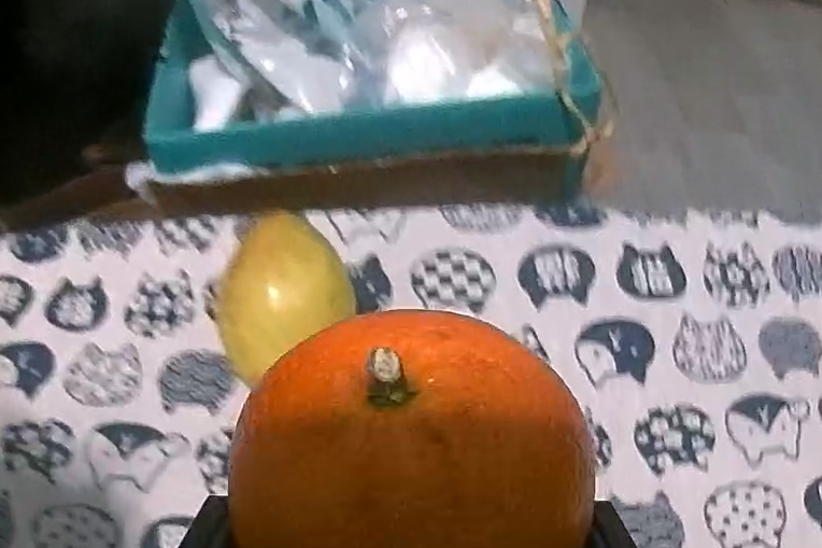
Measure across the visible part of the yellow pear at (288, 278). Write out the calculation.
Actual size ≈ 6.1 cm
Edge pixels: (218, 329), (331, 248)
Size in the image = √((331 - 218)² + (329 - 248)²) = 139 px
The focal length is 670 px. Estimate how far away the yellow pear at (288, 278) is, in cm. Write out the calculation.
Depth = focal length · actual size / size in the image = 670 · 6.1 / 139 = 29.4 cm
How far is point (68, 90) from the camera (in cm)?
61.7
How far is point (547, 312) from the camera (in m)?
0.326
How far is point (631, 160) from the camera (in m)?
0.974
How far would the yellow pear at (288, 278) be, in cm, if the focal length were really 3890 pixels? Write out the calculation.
Depth = focal length · actual size / size in the image = 3890 · 6.1 / 139 = 170.7 cm
